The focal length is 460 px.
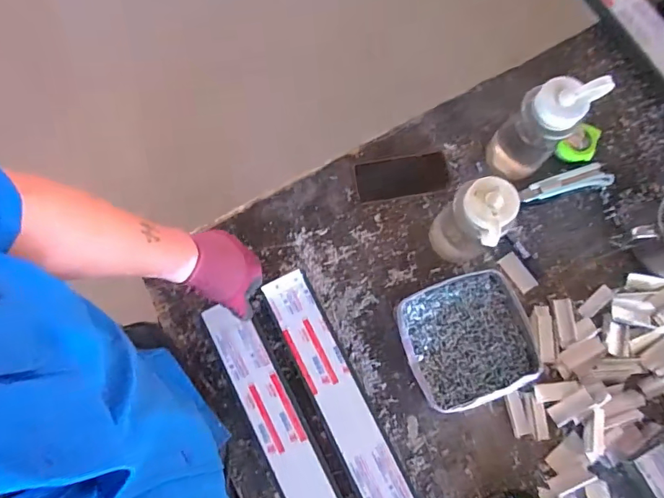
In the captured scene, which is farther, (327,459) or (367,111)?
(367,111)

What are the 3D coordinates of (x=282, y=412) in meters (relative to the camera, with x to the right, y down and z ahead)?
(-0.074, 0.247, 0.699)

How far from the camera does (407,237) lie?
2.579 feet

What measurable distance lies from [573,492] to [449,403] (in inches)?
8.61

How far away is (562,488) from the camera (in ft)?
2.232

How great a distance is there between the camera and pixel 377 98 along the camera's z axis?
1.470m

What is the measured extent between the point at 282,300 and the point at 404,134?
1.202 ft

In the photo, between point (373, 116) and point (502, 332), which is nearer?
point (502, 332)

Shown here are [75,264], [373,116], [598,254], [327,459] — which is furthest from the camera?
[373,116]

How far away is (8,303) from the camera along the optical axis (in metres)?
0.301

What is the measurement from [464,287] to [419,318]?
0.091 metres

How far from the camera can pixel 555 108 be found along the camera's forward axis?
639 millimetres

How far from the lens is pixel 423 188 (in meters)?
0.808

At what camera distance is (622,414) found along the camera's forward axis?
0.694 metres

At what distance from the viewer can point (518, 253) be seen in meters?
0.777

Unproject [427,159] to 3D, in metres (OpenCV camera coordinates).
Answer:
(0.169, -0.158, 0.817)

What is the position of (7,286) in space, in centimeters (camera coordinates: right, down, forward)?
(-21.9, 2.5, 31.2)

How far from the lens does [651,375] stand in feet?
2.366

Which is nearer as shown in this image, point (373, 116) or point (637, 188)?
point (637, 188)

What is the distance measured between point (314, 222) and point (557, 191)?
1.384ft

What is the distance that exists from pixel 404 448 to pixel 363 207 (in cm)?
39.2

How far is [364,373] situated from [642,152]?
2.092 ft

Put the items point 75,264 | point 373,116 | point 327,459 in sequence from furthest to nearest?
point 373,116 > point 327,459 > point 75,264
